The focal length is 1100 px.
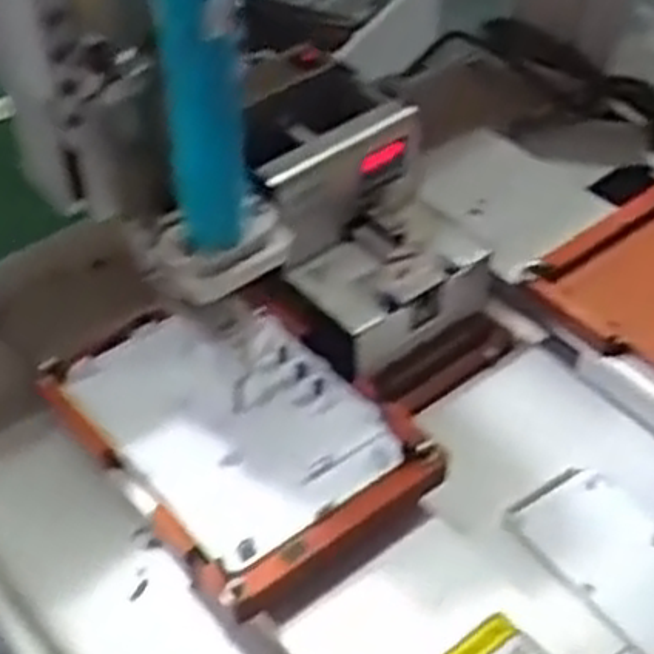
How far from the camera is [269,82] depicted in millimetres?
741

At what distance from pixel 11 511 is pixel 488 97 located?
547 mm

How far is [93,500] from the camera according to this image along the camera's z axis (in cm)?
70.1

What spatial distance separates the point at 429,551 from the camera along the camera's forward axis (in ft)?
2.07

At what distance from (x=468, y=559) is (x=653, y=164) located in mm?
417

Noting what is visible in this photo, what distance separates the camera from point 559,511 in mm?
674

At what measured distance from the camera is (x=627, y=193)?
2.783 ft

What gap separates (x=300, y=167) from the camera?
0.67 metres

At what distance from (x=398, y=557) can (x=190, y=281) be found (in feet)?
0.67

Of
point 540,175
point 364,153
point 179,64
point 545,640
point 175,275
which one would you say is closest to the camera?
point 179,64

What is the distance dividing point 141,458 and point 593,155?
476 millimetres

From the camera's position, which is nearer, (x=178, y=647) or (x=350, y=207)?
(x=178, y=647)

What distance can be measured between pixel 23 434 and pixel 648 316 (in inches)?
16.73

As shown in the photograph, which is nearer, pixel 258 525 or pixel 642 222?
pixel 258 525

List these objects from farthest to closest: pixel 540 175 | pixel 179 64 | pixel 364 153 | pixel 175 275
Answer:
pixel 540 175
pixel 364 153
pixel 175 275
pixel 179 64

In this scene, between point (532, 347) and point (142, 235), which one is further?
point (532, 347)

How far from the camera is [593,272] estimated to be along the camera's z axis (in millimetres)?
735

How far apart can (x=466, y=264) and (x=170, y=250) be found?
0.827 feet

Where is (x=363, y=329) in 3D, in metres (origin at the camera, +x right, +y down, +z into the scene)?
(0.023, 0.002, 0.686)

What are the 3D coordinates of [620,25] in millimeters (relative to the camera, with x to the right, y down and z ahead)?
(313, -321, 1181)

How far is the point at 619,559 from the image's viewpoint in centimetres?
64.7

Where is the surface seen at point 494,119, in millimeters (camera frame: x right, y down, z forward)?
(150, -186, 991)

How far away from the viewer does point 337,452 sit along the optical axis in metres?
0.64
